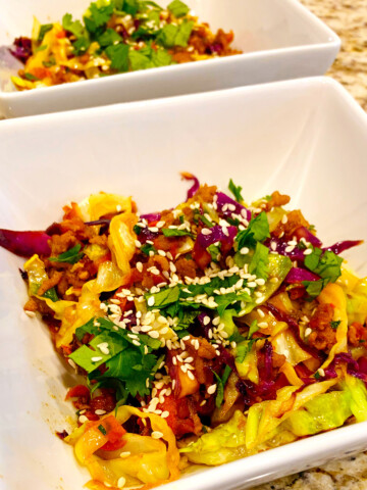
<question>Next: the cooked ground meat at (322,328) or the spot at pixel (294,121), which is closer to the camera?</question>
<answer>Looks like the cooked ground meat at (322,328).</answer>
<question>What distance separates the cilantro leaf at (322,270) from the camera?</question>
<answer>289 mm from the camera.</answer>
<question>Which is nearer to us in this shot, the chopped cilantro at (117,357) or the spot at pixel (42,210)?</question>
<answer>That's the chopped cilantro at (117,357).</answer>
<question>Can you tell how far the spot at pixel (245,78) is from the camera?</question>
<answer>Roughly 365 mm from the viewpoint.</answer>
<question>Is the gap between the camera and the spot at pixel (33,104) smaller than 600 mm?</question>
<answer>yes</answer>
